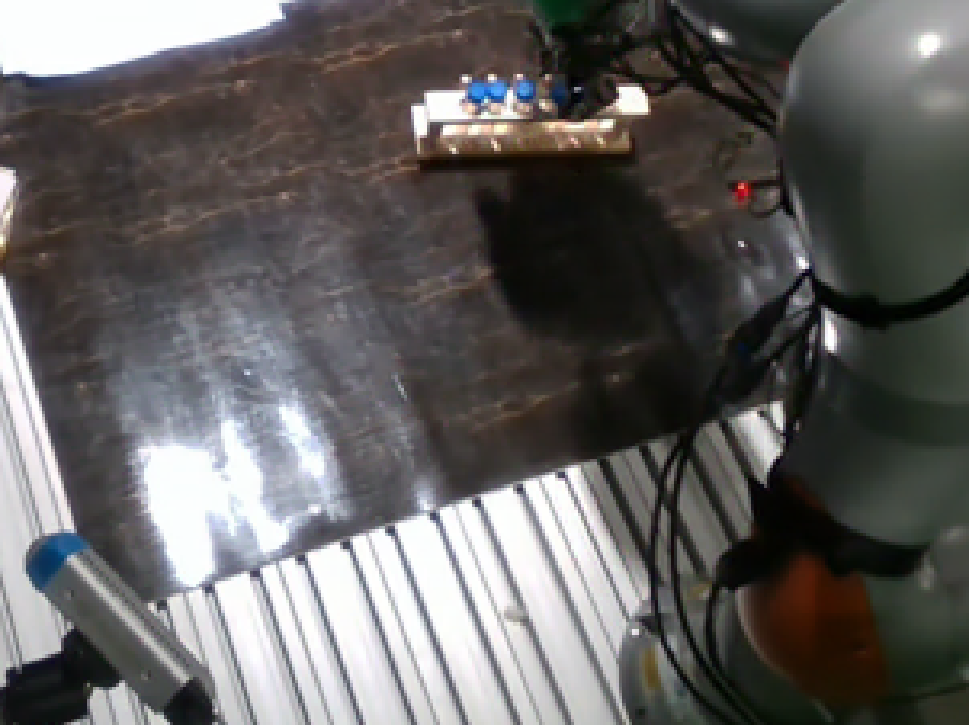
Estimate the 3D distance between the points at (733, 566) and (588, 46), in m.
0.522
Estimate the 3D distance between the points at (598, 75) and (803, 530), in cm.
55.7
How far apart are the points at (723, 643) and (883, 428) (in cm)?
21.5
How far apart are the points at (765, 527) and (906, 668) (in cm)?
12.5
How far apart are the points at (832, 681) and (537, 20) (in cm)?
71.7
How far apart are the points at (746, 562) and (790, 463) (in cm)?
7.7
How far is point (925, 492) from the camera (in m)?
0.899
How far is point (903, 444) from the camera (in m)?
0.892
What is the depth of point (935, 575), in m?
0.936
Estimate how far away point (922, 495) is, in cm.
90.0
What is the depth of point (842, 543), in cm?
92.7
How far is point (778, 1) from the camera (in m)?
0.919
